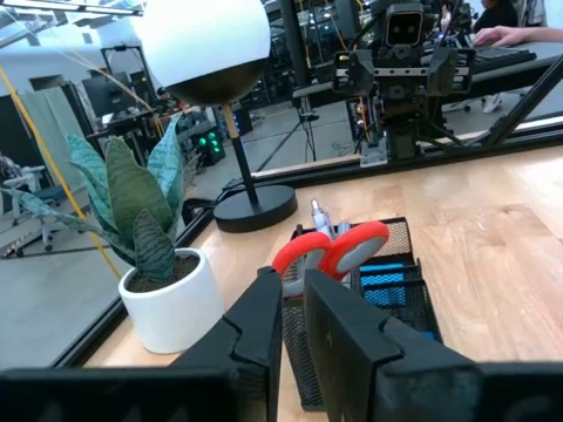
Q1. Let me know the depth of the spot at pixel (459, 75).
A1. 21.0 inches from the camera.

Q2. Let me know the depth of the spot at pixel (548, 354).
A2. 11.1 inches from the camera.

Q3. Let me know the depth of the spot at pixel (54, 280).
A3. 111.1 inches from the camera.

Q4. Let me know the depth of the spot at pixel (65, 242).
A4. 145.9 inches from the camera.

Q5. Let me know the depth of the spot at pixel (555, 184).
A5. 20.7 inches from the camera.

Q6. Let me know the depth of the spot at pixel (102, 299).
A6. 92.4 inches from the camera.

